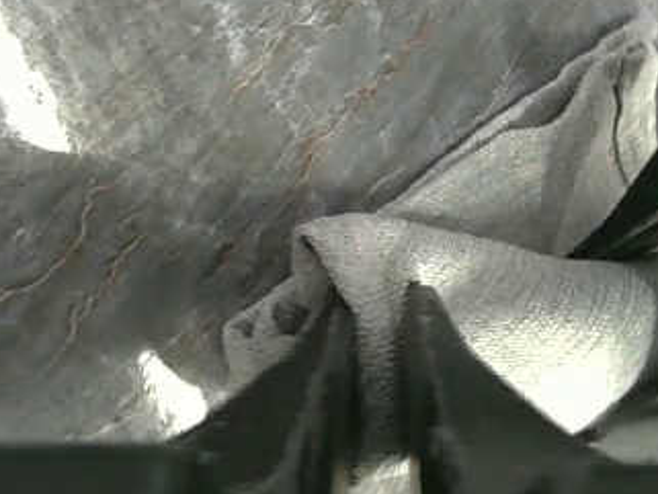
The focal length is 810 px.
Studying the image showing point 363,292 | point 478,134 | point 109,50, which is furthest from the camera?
point 478,134

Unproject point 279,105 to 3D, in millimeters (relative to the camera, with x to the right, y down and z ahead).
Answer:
(-8, -25, 142)

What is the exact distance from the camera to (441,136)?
17.5cm

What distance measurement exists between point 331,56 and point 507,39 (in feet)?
0.179

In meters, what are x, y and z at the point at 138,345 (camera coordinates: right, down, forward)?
(-0.032, 0.016, 0.138)

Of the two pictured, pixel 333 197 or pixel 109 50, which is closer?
pixel 109 50

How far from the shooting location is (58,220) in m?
0.121

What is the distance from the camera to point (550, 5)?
0.188 metres

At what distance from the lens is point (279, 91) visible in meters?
0.141

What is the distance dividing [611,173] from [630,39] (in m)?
0.038

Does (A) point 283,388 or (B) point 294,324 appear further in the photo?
(B) point 294,324

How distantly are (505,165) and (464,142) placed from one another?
0.051ft

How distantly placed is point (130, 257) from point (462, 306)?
2.63 inches

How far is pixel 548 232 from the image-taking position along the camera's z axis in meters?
0.208

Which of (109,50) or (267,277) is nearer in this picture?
(109,50)

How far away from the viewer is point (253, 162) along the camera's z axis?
0.142 meters

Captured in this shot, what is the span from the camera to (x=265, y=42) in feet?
0.445

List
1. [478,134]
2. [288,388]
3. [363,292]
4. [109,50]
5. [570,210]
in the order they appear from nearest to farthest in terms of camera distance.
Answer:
[288,388]
[109,50]
[363,292]
[478,134]
[570,210]

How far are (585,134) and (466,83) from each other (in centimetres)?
4.9

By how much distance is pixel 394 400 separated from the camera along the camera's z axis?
141 mm

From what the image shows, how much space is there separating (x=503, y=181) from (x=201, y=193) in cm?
8.4

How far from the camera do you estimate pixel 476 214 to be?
0.188 meters

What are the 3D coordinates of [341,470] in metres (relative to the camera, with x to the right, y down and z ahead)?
(0.002, 0.031, 0.112)
